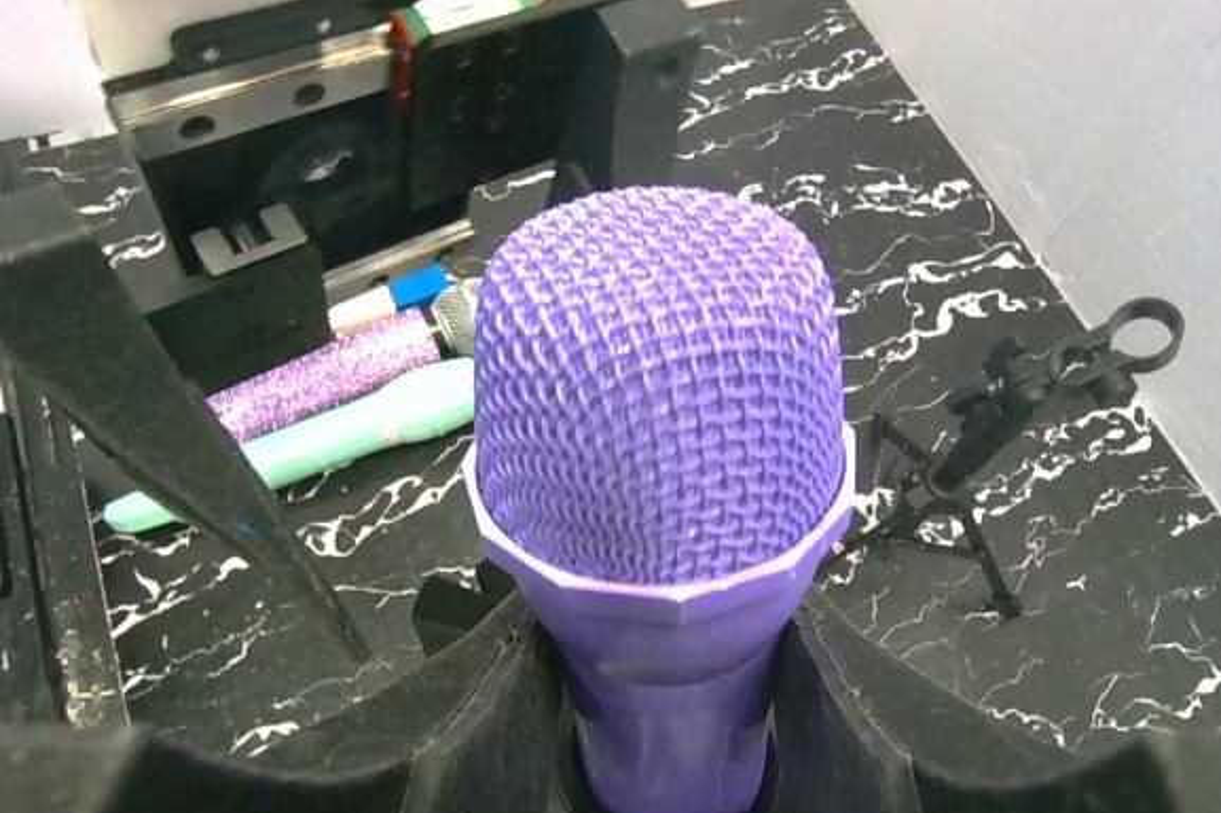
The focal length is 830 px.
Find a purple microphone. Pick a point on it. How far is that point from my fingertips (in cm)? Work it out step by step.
Where the fingertips would meet: at (669, 591), depth ≈ 14.9 cm
Purple microphone: at (661, 462), depth ≈ 8.5 cm
Ahead = object depth - fingertip depth = 8.5 - 14.9 = -6.4 cm
Right of the fingertips ≈ 0.0 cm
Down from the fingertips ≈ -2.2 cm
Total distance = sqrt(ahead^2 + right^2 + down^2) = sqrt((-6.4)^2 + 0.0^2 + (-2.2)^2) = 6.8 cm
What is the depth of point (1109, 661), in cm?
53.5
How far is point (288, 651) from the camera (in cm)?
48.7
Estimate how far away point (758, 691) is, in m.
0.119
